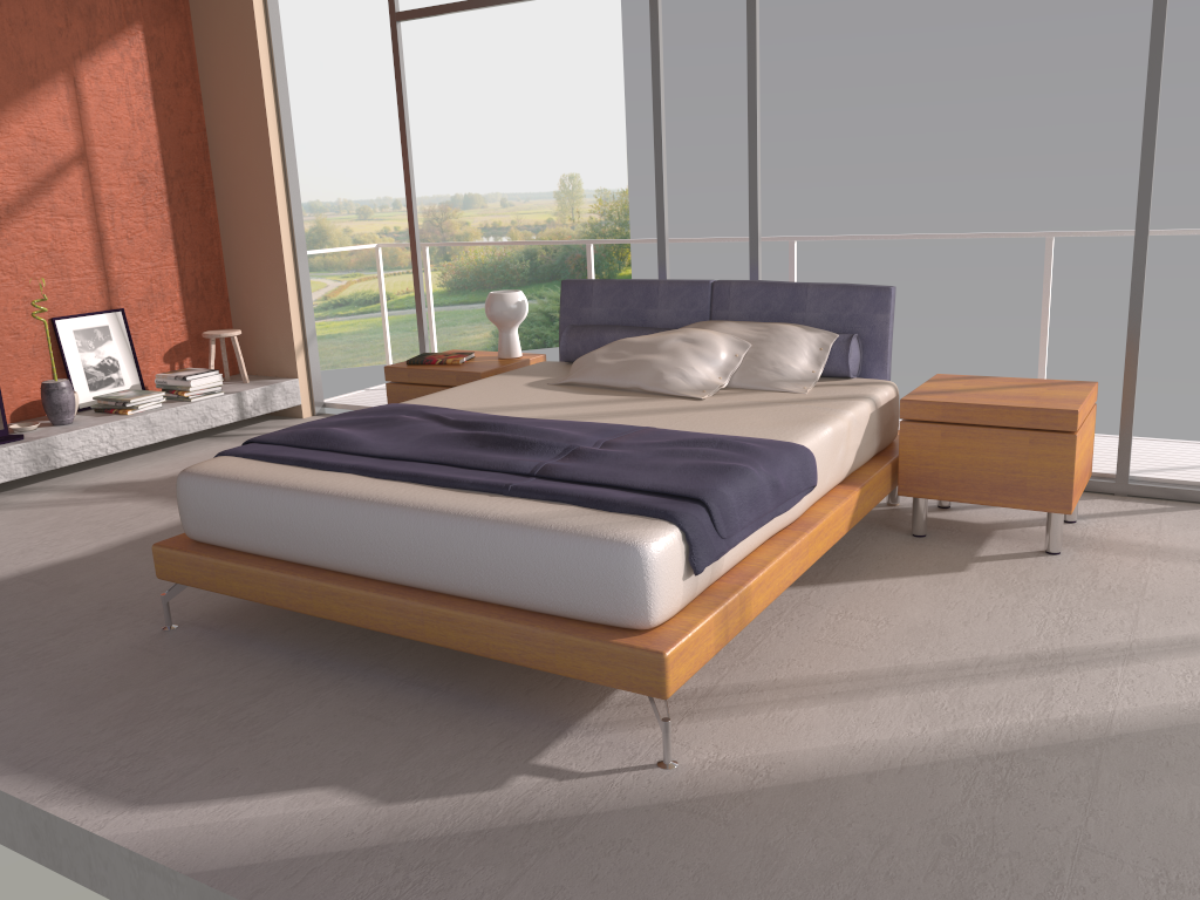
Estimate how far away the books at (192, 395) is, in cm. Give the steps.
Edges: (165, 396), (222, 393)
Real size ≈ 35.6 cm
Apparent size = √((222 − 165)² + (396 − 393)²) = 57 px
Focal length ≈ 1040 px
Distance = focal length × real size / apparent size = 1040 × 35.6 / 57 = 649.5 cm
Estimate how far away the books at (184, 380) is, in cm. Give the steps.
Edges: (155, 382), (223, 378)
Real size ≈ 41.8 cm
Apparent size = √((223 − 155)² + (382 − 378)²) = 68 px
Distance = focal length × real size / apparent size = 1040 × 41.8 / 68 = 639.3 cm
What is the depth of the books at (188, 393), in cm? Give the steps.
Edges: (164, 393), (223, 390)
Real size ≈ 36.3 cm
Apparent size = √((223 − 164)² + (393 − 390)²) = 59 px
Distance = focal length × real size / apparent size = 1040 × 36.3 / 59 = 639.9 cm
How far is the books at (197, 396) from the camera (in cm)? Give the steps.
Edges: (165, 397), (223, 395)
Real size ≈ 36.1 cm
Apparent size = √((223 − 165)² + (397 − 395)²) = 58 px
Distance = focal length × real size / apparent size = 1040 × 36.1 / 58 = 647.3 cm
